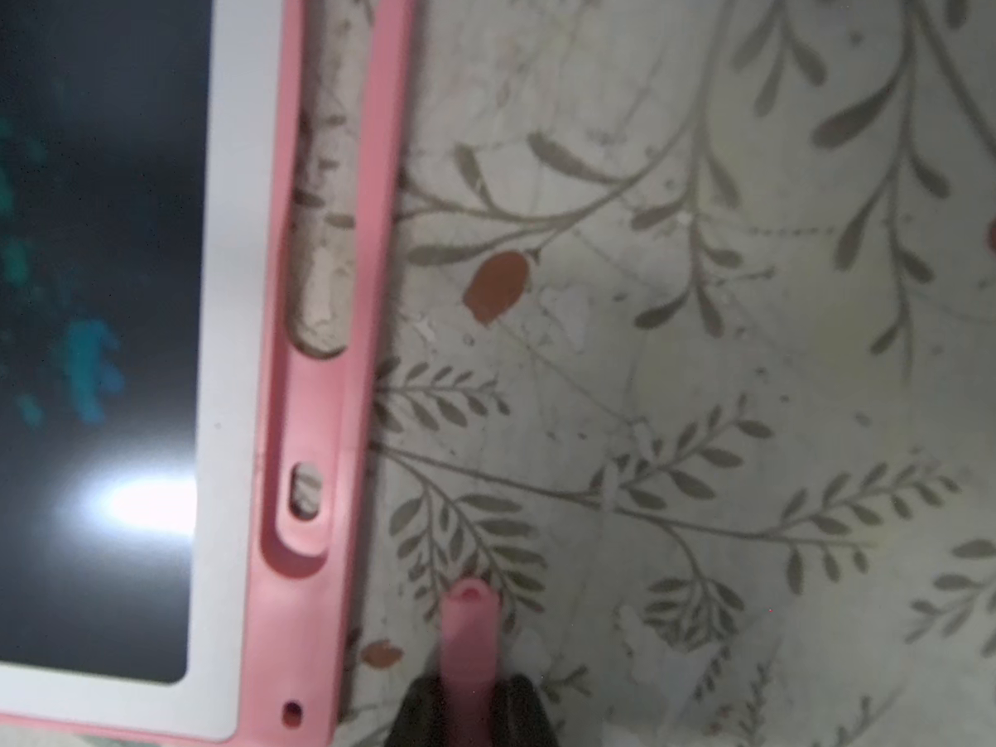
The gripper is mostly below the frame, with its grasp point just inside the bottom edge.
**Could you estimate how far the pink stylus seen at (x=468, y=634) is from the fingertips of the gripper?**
0.6 in

